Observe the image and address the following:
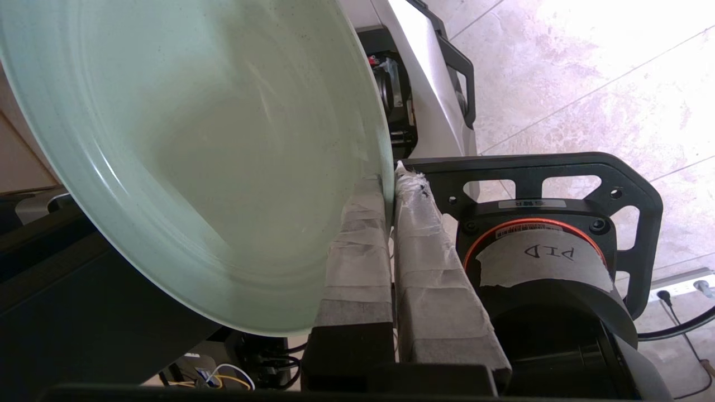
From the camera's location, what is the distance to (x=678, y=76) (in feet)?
2.900

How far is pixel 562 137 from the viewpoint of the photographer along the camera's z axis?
1032 mm

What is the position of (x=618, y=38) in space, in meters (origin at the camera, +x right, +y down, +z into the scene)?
(0.626, -0.402, 0.869)

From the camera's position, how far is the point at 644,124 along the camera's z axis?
963 millimetres

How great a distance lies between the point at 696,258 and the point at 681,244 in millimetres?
78

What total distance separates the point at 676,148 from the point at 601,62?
1.087ft

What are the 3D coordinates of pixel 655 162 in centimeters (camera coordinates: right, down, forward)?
(83.4, -11.6, 101.3)

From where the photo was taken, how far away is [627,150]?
3.308 ft

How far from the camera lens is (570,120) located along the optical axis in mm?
1001

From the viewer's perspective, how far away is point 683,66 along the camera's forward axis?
2.852 ft

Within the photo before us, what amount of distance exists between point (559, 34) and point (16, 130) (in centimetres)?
205.0

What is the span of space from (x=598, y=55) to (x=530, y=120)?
0.711ft

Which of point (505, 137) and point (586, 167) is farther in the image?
point (505, 137)

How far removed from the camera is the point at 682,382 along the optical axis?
1.517 meters

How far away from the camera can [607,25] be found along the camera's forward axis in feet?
2.822

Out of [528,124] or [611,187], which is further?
[528,124]

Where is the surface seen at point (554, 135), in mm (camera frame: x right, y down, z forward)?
(560, -197, 1035)

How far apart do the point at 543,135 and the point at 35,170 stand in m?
1.949

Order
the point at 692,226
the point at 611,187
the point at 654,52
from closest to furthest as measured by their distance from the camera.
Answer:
the point at 611,187 < the point at 654,52 < the point at 692,226

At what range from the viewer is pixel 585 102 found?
96.7 cm

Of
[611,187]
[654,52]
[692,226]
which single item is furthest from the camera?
[692,226]

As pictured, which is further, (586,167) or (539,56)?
(539,56)

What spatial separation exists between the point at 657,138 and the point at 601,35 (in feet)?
1.099
